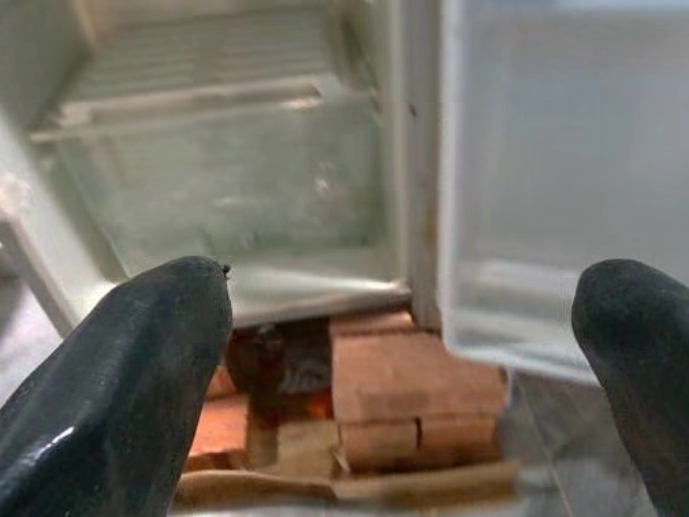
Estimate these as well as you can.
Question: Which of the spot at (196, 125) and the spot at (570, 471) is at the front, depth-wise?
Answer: spot at (196, 125)

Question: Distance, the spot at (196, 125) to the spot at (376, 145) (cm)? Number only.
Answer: 21.2

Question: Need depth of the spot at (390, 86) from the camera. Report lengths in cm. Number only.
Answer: 56.5

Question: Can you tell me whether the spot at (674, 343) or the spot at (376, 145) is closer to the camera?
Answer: spot at (674, 343)

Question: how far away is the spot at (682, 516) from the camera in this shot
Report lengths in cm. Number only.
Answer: 7.2

